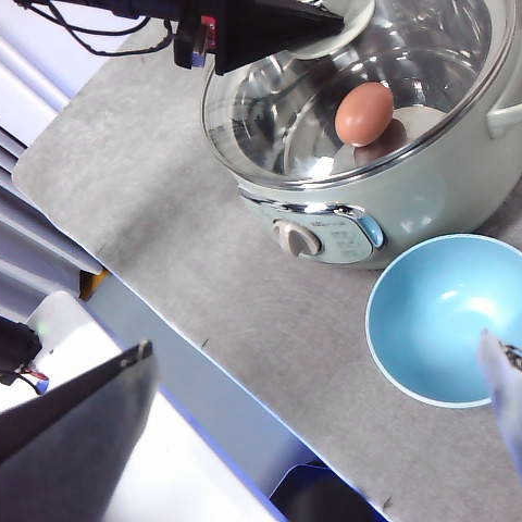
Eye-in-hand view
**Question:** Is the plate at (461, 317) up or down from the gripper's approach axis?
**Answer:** down

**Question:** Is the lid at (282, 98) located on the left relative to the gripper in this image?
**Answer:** yes

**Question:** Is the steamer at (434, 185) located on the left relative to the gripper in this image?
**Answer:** no

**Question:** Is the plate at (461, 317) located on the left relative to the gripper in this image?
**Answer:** no

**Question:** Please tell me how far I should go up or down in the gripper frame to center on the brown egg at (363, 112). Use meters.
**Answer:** up: 0.040 meters

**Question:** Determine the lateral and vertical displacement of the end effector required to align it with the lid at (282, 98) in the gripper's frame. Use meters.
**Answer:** left: 0.035 meters; up: 0.048 meters

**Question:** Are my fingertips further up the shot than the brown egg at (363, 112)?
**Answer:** no

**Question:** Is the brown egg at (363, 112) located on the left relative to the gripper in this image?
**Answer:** no

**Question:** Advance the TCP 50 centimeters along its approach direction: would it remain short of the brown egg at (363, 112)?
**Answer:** no

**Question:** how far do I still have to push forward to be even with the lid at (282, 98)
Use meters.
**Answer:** around 0.340 meters

